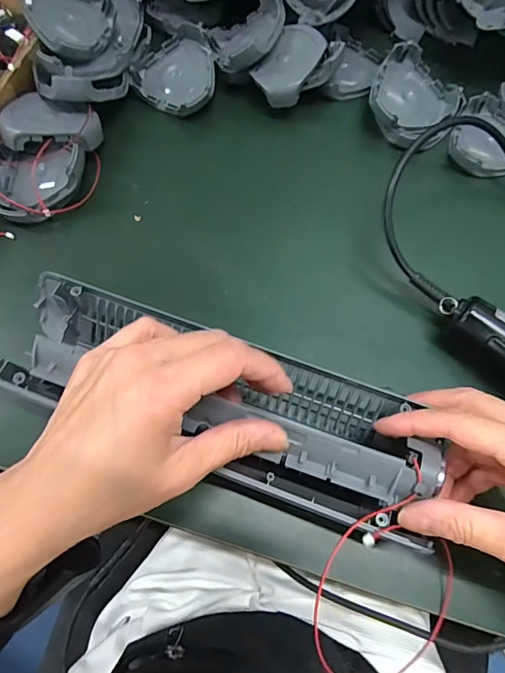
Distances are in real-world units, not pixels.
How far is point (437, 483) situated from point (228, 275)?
0.731 ft

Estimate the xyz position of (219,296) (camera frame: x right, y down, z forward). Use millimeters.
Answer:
(-27, -33, 370)

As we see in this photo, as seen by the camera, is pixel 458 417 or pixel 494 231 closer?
pixel 458 417

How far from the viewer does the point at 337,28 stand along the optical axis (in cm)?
45.3

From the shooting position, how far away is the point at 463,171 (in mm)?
419

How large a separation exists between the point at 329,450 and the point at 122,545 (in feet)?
0.855

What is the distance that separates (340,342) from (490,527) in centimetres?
17.0

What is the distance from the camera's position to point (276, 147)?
17.28 inches

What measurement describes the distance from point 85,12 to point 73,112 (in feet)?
0.386

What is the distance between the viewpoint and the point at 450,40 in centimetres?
46.7

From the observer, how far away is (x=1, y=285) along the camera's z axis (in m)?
0.374

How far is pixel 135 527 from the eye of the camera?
0.417 m

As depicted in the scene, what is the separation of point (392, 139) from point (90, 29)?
31.1 cm

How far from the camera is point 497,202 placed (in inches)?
16.17

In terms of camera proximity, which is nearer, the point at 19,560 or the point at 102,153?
the point at 19,560

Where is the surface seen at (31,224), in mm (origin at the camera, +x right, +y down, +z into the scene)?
(-187, -95, 380)

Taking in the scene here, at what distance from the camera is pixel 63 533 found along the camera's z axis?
20.4cm

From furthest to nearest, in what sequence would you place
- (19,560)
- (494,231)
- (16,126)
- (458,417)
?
(494,231) → (16,126) → (458,417) → (19,560)

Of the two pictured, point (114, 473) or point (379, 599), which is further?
point (379, 599)

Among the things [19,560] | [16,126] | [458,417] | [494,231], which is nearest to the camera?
[19,560]

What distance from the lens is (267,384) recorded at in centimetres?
24.2

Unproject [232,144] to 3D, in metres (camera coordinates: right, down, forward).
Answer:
(-0.019, -0.186, 0.436)

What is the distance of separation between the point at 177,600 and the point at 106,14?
1.819ft
